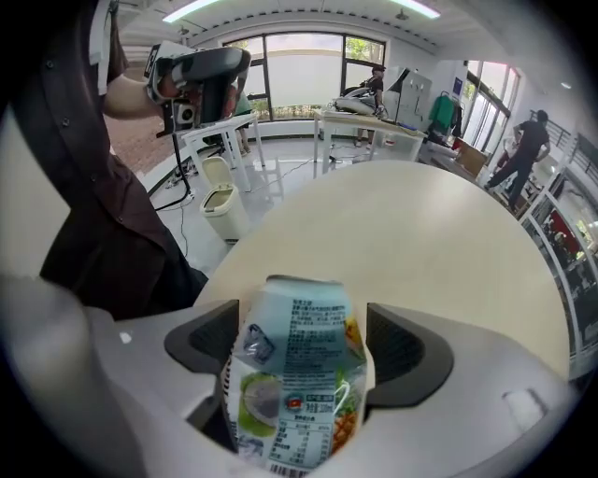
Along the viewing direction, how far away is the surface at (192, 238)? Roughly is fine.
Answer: 1.1 m
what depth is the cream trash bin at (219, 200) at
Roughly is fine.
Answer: 0.8 m
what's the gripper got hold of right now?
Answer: a can with a printed label
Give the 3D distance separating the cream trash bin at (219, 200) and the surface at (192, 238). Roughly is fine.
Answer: 0.6 m
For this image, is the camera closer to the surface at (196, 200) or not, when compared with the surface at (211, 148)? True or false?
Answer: True
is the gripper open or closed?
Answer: it's partly closed, with its jaws on either side of an object.
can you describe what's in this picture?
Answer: a fisheye view from a gripper holding a colorful printed can by a pale rounded table, in a bright room with a cream bin, white tables, big windows and a few people around.
